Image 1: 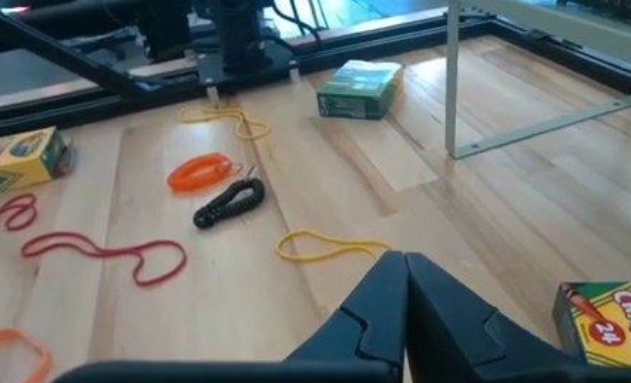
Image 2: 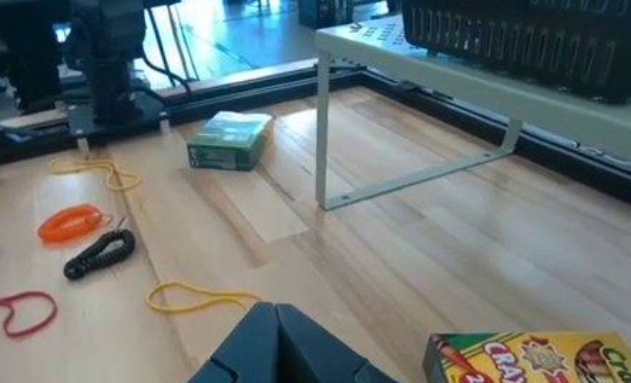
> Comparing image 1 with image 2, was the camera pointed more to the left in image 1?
yes
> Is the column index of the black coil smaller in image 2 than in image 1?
yes
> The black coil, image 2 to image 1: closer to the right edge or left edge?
right edge
